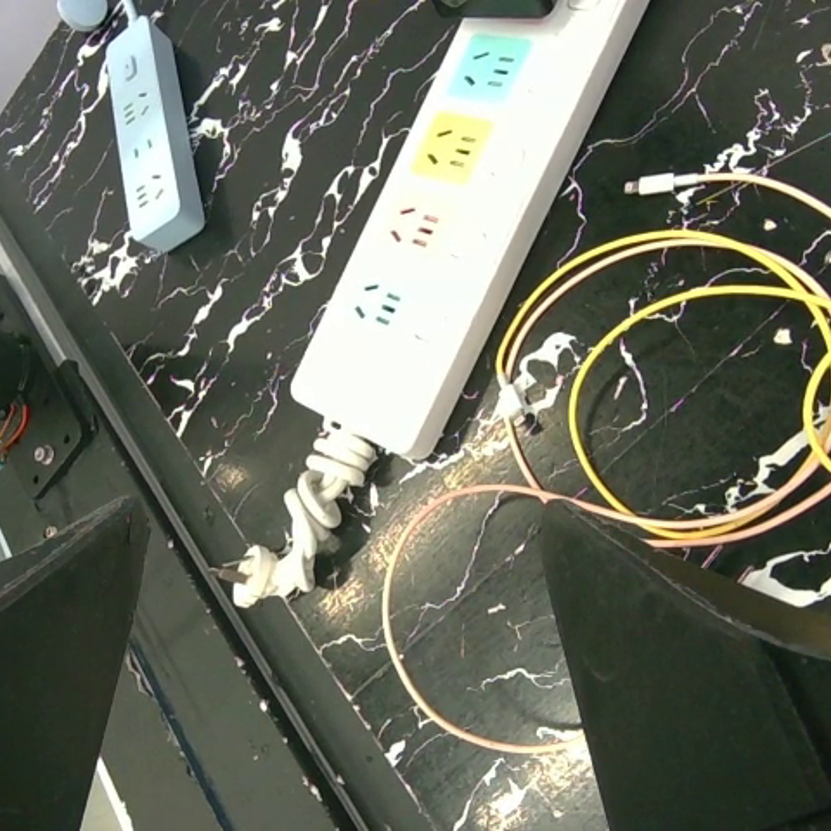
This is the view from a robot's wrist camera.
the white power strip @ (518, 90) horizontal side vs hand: right
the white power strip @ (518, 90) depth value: 12 in
